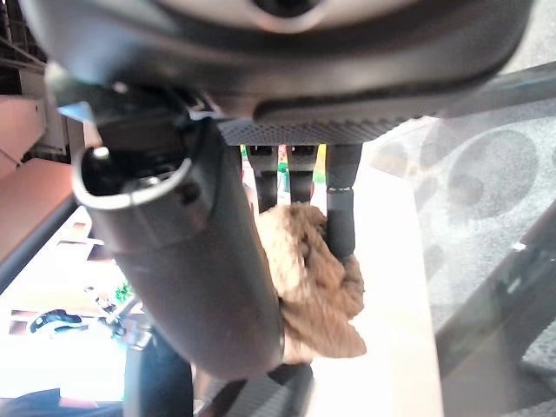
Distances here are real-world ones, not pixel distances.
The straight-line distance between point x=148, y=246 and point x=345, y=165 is 0.092m.
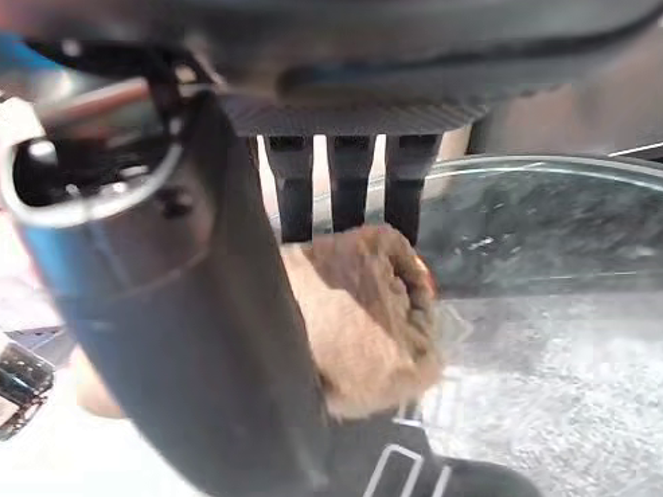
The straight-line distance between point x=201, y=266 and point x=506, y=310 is 0.145m.
